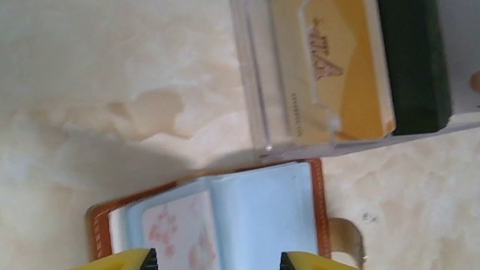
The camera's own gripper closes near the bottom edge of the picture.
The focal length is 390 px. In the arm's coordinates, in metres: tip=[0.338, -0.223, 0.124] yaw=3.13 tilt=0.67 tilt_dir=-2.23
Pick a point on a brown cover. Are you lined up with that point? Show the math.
Brown cover: at (97, 217)
Spot straight below the gripper: (142, 221)
Gap right in the picture ≈ -0.013 m
Gap up in the picture ≈ -0.002 m
Picture right, in the arm's axes = (cos(yaw), sin(yaw)) = (cos(3.13), sin(3.13)) = (-1.000, 0.012)
Picture up, in the arm's axes = (-sin(yaw), cos(yaw)) = (-0.012, -1.000)
Move = gap right * picture right + gap up * picture up = -0.013 * (-1.000, 0.012) + (-0.002) * (-0.012, -1.000) = (0.013, 0.002) m
Goal = tip + move = (0.338, -0.223) + (0.013, 0.002) = (0.351, -0.221) m
Length of the move = sqrt(0.013^2 + 0.002^2) = 0.013 m
Lined up (within 0.02 m)? 0.013 < 0.02, so yes
